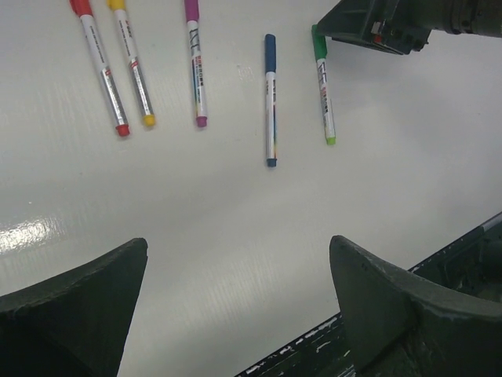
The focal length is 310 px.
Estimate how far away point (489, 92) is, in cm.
52.6
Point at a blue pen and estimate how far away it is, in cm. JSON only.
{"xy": [269, 110], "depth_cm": 31.6}
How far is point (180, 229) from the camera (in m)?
0.271
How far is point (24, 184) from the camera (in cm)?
22.3
